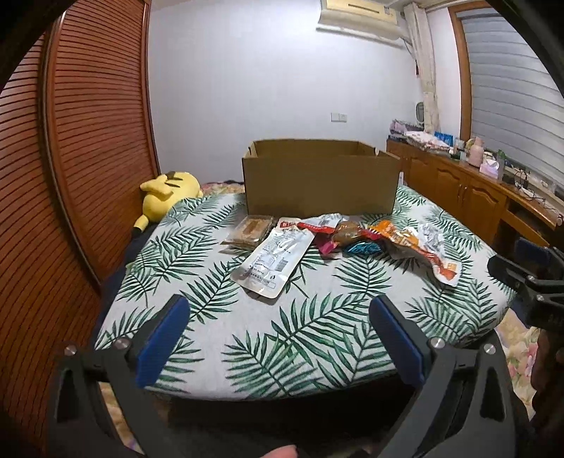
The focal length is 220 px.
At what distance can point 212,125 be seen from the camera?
1849 mm

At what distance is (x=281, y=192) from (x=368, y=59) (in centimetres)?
229.8

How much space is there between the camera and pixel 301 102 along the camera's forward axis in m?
1.827

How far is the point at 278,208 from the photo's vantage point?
418 mm

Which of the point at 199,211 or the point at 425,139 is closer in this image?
the point at 199,211

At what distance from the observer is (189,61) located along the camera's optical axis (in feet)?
4.726

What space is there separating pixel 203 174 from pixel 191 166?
163mm

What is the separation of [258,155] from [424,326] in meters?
0.557

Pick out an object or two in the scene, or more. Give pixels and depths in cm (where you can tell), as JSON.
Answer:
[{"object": "biscuit pack", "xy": [248, 231], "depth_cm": 34.9}, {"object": "long white pouch", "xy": [276, 257], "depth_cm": 29.1}, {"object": "yellow plush toy", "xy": [167, 192], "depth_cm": 89.5}, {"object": "open cardboard box", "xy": [319, 180], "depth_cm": 38.5}, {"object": "leaf-print table", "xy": [218, 335], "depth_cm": 20.5}, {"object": "slatted wooden doors", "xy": [87, 148]}]

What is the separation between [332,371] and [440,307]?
0.545ft

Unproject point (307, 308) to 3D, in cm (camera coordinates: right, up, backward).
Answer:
(3.1, -8.5, -23.6)

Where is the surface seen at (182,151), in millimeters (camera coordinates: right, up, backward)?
(-996, 844, -1940)

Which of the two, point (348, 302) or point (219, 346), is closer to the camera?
point (219, 346)

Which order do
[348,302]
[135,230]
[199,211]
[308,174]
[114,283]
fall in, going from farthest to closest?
[135,230], [114,283], [199,211], [308,174], [348,302]

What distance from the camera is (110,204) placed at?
0.660 m

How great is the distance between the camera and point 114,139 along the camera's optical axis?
0.656 meters

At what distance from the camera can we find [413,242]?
0.298m

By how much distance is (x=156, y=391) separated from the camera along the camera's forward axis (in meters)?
0.141
